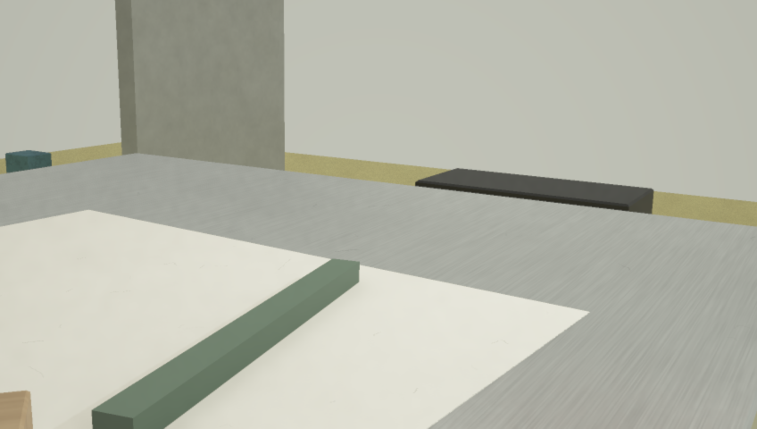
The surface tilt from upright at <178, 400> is 0°.
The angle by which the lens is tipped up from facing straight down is 78°.
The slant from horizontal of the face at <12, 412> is 0°.
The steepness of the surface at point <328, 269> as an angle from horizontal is 0°.
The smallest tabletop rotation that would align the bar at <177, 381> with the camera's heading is 19°.
